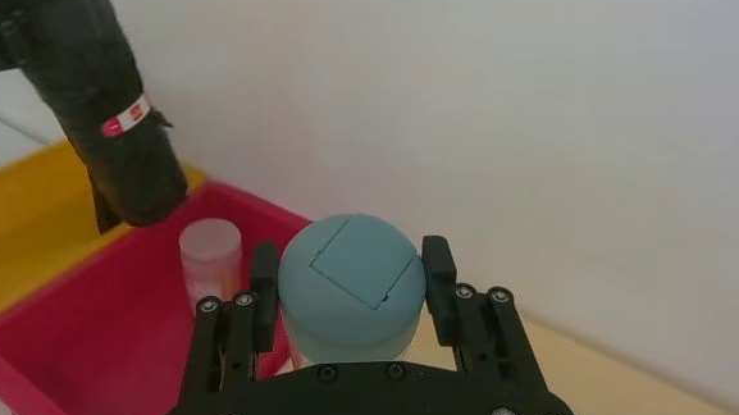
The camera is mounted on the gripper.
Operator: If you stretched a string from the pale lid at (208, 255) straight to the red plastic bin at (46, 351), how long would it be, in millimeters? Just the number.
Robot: 139
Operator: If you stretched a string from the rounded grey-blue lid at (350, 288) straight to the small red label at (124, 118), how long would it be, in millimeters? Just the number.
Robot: 157
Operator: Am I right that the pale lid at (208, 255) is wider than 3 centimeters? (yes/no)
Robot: Yes
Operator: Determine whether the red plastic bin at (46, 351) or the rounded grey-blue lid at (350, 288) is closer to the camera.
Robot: rounded grey-blue lid
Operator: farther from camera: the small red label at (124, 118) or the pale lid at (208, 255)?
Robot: pale lid
